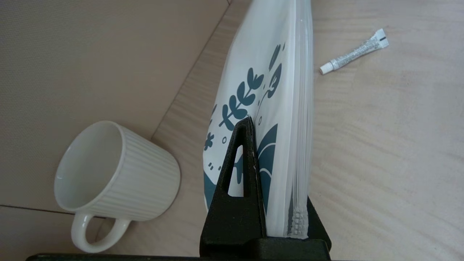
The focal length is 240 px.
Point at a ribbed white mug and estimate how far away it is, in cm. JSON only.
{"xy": [118, 177], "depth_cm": 21.5}
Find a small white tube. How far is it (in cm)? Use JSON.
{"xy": [377, 42], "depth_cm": 25.8}
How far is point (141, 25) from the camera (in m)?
0.297
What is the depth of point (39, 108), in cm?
23.7
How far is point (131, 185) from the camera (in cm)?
23.1
